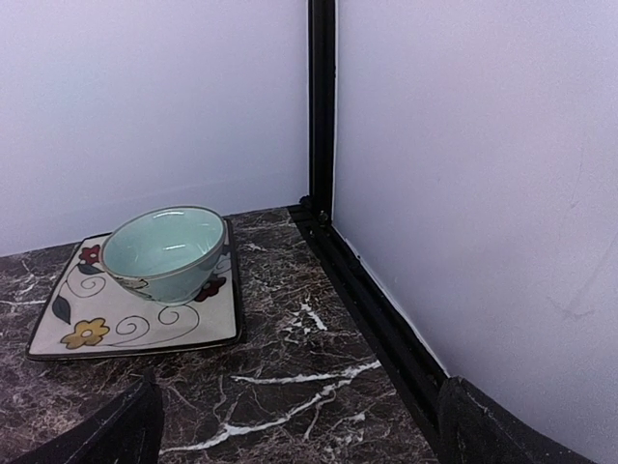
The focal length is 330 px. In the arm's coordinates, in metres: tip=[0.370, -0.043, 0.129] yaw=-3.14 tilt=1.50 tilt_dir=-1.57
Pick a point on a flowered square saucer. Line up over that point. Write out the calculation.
Flowered square saucer: at (91, 318)
Spot straight below the gripper: below the picture
Gap right in the picture ≈ -0.205 m
Gap up in the picture ≈ 0.137 m
Picture right, in the arm's axes = (cos(yaw), sin(yaw)) = (cos(-3.14), sin(-3.14)) = (-1.000, -0.002)
Picture up, in the arm's axes = (-sin(yaw), cos(yaw)) = (0.002, -1.000)
Move = gap right × picture right + gap up × picture up = -0.205 × (-1.000, -0.002) + 0.137 × (0.002, -1.000) = (0.205, -0.137) m
Target = tip + move = (0.370, -0.043) + (0.205, -0.137) = (0.575, -0.180) m
Distance to move = √(0.205² + (-0.137)²) = 0.247 m
Lined up before the move (within 0.02 m)? 0.247 ≥ 0.02, so no
